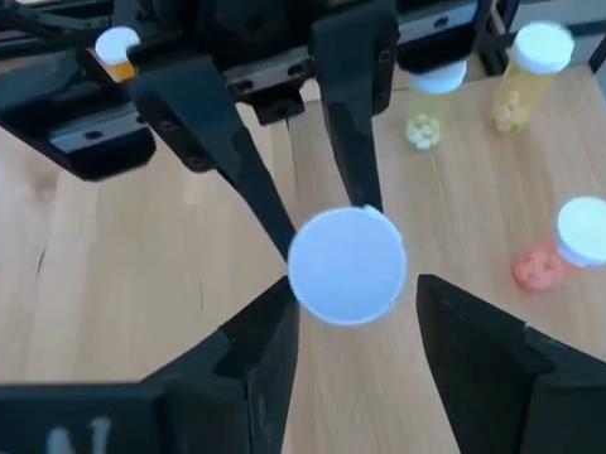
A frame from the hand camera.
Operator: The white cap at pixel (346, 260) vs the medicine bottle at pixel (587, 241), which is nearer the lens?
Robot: white cap
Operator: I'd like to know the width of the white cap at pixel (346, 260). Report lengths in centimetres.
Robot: 2.4
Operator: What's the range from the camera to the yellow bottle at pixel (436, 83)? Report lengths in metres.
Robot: 0.193
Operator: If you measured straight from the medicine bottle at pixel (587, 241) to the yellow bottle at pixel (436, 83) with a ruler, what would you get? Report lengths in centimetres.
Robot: 9.6
